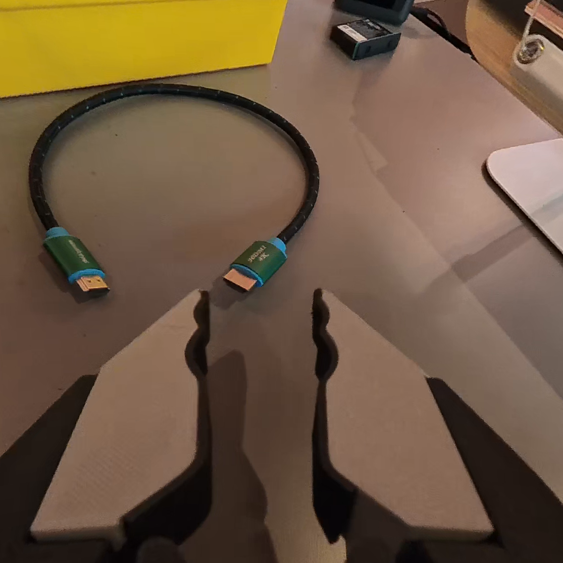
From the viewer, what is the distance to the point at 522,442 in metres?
0.196

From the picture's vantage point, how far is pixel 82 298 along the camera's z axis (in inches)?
7.74

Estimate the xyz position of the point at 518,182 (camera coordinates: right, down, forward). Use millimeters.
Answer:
(175, -69, 324)

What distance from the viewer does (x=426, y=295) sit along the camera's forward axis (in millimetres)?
242

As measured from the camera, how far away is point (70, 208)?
22.9cm

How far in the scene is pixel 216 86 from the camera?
33.0cm

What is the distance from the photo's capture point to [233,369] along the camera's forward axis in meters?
0.189

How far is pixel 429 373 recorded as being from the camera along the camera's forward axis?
21.0 centimetres

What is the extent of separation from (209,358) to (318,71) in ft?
0.937

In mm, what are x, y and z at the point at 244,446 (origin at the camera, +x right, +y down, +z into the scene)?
(-17, 73, 168)

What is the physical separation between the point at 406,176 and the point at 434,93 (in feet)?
0.421

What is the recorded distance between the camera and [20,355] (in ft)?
0.566

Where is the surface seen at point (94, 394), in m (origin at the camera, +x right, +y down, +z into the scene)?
(-0.041, 0.025, 0.083)

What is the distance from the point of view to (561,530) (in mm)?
60

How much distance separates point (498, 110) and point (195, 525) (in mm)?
426
